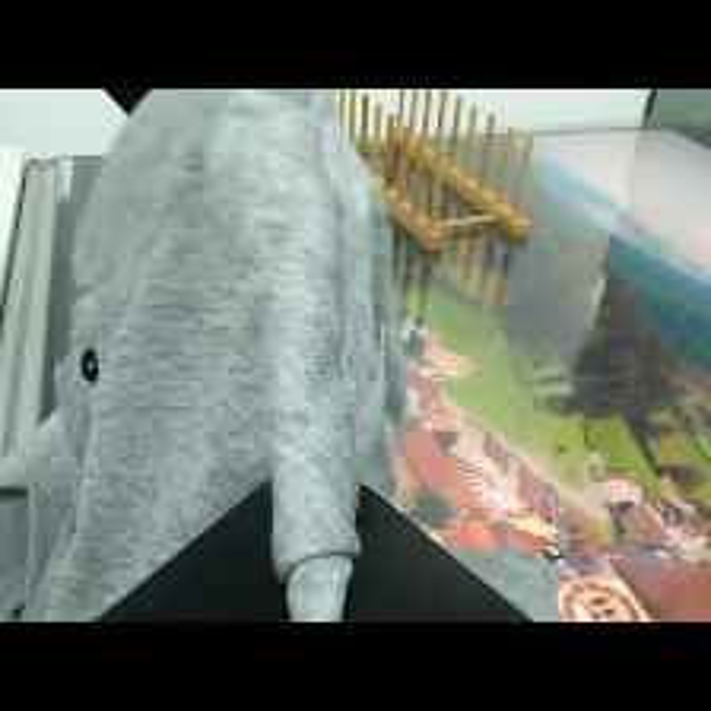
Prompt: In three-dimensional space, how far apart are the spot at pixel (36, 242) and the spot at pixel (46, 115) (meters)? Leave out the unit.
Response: 0.357

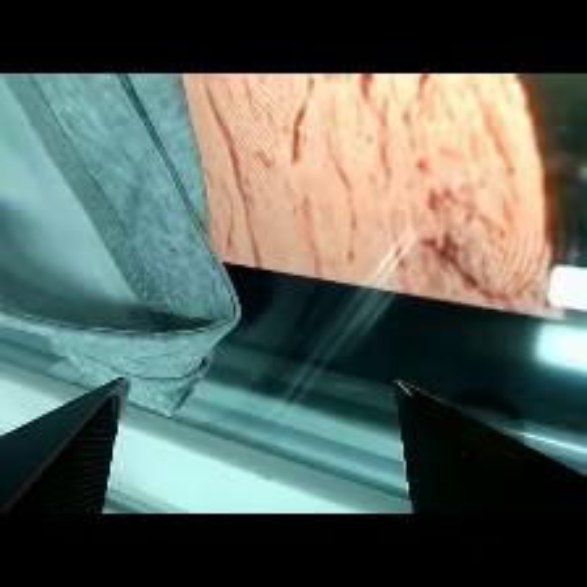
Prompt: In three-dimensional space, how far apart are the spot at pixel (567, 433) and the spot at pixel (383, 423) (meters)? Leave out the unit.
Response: 0.055

